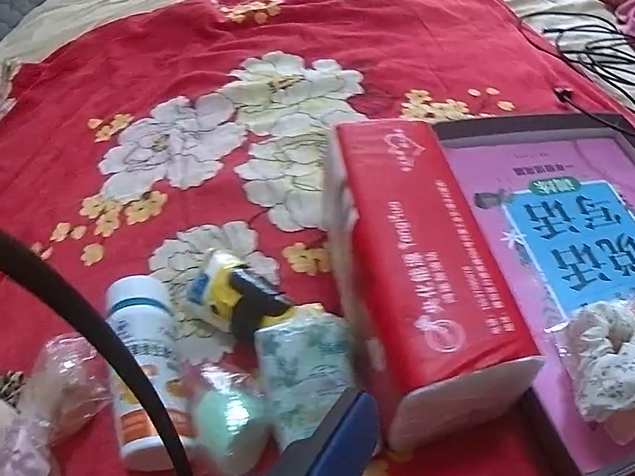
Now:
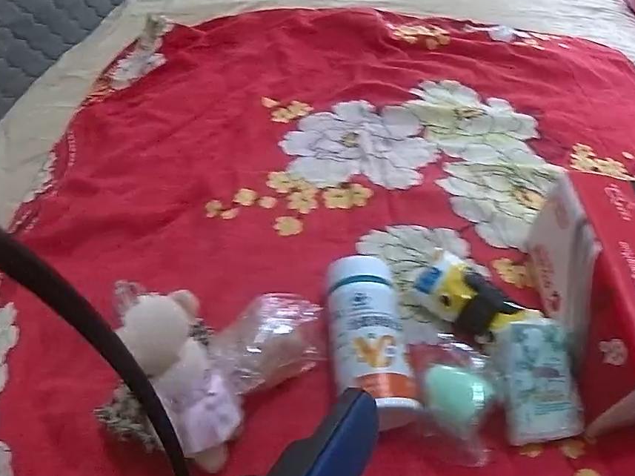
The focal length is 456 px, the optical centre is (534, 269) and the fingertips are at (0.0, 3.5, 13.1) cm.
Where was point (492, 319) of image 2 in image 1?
[259, 326]
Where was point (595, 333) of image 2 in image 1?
[361, 329]
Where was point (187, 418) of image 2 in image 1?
out of view
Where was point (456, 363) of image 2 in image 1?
[212, 387]
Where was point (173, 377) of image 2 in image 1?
out of view
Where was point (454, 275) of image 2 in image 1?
[219, 279]
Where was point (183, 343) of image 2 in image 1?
out of view
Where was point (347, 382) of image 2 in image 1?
[116, 422]
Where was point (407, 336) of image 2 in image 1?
[186, 357]
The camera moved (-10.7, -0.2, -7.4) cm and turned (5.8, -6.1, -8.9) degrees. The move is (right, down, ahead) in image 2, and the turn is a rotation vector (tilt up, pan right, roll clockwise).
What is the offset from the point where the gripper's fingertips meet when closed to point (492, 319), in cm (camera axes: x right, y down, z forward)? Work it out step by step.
Same point in image 1: (259, 326)
Lens distortion: too large to triangulate
Estimated depth ~ 30.7 cm
Right of the camera = (x - centre x) * depth / focal length = (492 - 534) * 30.7 / 456 = -2.8 cm
Down from the camera = (y - centre y) * depth / focal length = (319 - 269) * 30.7 / 456 = 3.4 cm
Offset = (right, down, depth) - fingertips = (-2.8, 3.4, 30.7) - (0.0, 3.5, 13.1) = (-2.8, -0.1, 17.6) cm
If I closed now, would that point be between the fingertips? no
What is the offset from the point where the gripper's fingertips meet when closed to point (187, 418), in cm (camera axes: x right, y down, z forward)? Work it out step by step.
Same point in image 1: out of view, so can't triangulate
Estimated depth ~ 18.2 cm
Right of the camera ~ -18.6 cm
Down from the camera ~ 8.0 cm
Offset = (right, down, depth) - fingertips = (-18.6, 8.0, 18.2) - (0.0, 3.5, 13.1) = (-18.6, 4.5, 5.1) cm
If I closed now, would that point be between the fingertips? no
